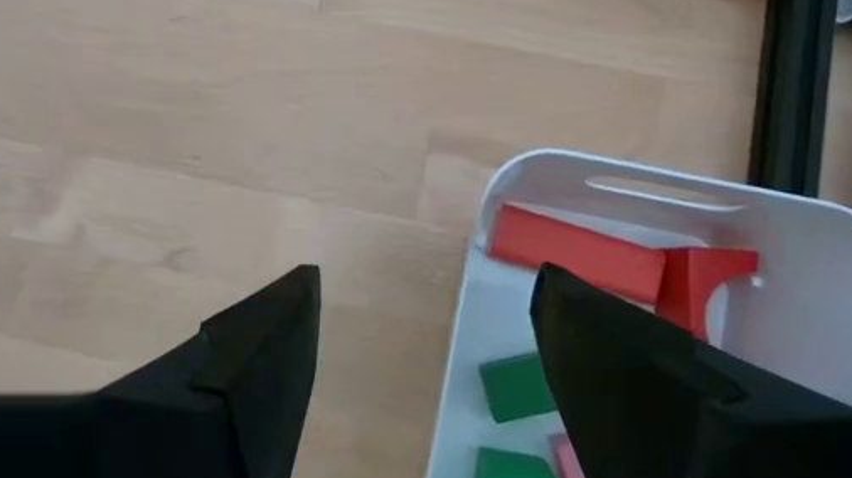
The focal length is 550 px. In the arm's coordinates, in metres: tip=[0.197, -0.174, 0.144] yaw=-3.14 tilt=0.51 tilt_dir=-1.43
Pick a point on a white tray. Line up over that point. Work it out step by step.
White tray: pixel (832, 246)
Going straight down, the gripper lands at: (428, 273)
Error right in the picture ~ 0.145 m
Error up in the picture ~ 0.011 m
Picture right, in the arm's axes = (cos(yaw), sin(yaw)) = (cos(-3.14), sin(-3.14)) = (-1.000, -0.002)
Picture up, in the arm's axes = (-sin(yaw), cos(yaw)) = (0.002, -1.000)
Move = error right * picture right + error up * picture up = 0.145 * (-1.000, -0.002) + 0.011 * (0.002, -1.000) = (-0.145, -0.011) m
Goal = tip + move = (0.197, -0.174) + (-0.145, -0.011) = (0.052, -0.185) m
Length of the move = sqrt((-0.145)**2 + (-0.011)**2) = 0.145 m
Lined up before moving (within 0.02 m)? 0.145 >= 0.02, so no
